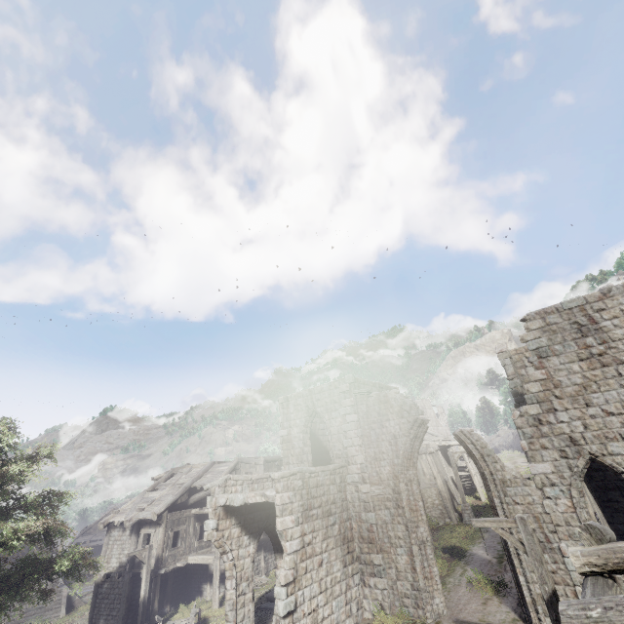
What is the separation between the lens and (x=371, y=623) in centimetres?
1339

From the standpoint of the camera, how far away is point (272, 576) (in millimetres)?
23172

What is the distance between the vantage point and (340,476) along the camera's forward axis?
637 inches

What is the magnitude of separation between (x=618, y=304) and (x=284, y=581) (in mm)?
16362

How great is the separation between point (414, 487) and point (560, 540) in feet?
17.7

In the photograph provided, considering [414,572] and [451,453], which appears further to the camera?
[451,453]

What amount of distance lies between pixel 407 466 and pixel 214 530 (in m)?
9.18

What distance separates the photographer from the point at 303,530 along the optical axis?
13.1 meters

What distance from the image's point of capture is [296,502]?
13.4m

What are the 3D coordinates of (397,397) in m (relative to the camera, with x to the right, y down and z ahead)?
(4.47, 4.47, 16.36)

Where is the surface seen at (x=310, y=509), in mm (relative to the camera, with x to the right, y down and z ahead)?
(-65, 8765, 13852)

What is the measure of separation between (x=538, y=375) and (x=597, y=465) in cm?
674

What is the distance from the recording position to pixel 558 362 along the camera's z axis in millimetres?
12594

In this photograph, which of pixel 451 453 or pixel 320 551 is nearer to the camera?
pixel 320 551

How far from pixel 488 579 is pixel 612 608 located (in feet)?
43.7

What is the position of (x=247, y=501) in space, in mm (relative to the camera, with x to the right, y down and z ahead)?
(-2822, 8253, 13578)

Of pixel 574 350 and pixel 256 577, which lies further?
pixel 256 577

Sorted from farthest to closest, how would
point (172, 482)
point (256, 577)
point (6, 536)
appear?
point (172, 482)
point (256, 577)
point (6, 536)

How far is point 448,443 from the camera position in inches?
1168

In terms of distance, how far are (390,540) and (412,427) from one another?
17.1ft

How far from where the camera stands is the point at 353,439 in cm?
1672

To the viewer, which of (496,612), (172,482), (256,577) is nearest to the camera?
(496,612)

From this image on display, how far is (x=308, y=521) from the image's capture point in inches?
533
